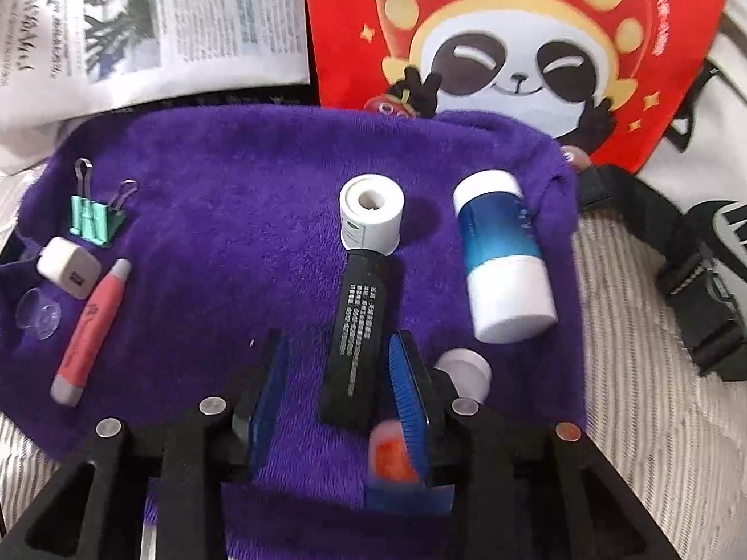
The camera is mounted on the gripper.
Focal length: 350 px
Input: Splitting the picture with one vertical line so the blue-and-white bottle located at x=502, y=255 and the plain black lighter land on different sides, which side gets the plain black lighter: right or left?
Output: Left
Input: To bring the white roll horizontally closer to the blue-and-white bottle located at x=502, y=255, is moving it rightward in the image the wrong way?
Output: No
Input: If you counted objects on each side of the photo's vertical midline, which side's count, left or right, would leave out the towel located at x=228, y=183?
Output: Right
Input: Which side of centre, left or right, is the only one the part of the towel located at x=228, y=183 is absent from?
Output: Right
